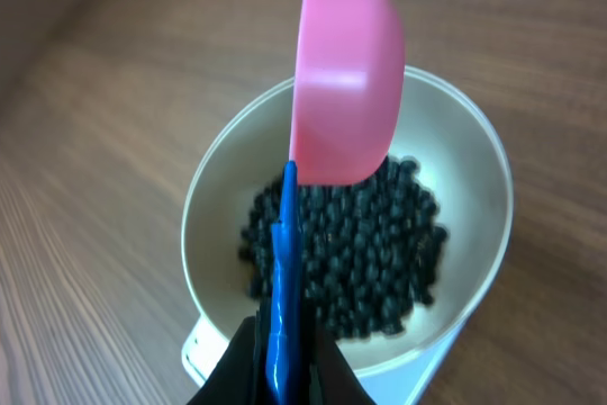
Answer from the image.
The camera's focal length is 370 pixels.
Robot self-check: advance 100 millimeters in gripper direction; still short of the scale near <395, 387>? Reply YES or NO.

NO.

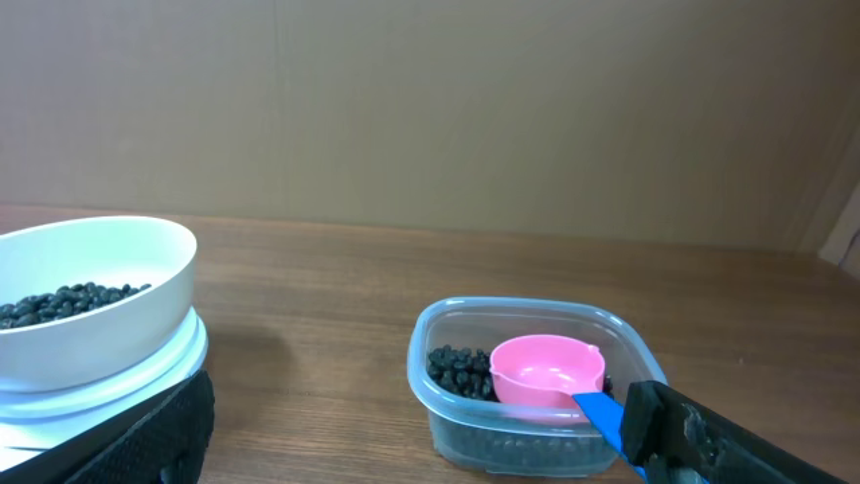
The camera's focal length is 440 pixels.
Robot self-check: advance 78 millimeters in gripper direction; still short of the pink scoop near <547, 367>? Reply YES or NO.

YES.

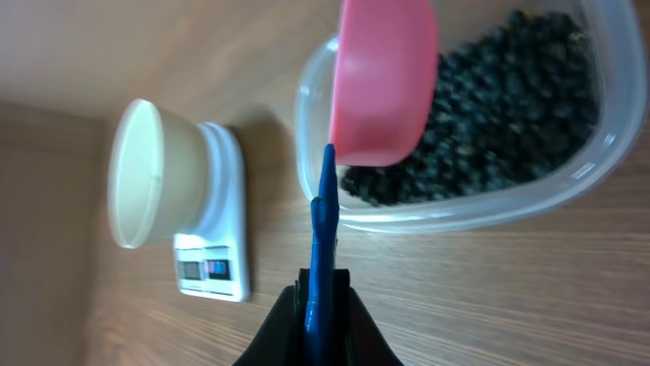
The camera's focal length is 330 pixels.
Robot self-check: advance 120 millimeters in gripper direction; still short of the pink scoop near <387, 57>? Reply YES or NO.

NO.

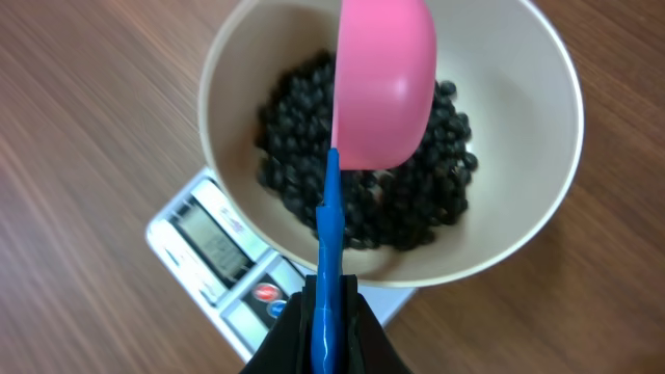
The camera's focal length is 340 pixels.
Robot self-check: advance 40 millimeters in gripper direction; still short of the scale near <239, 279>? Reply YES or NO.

YES.

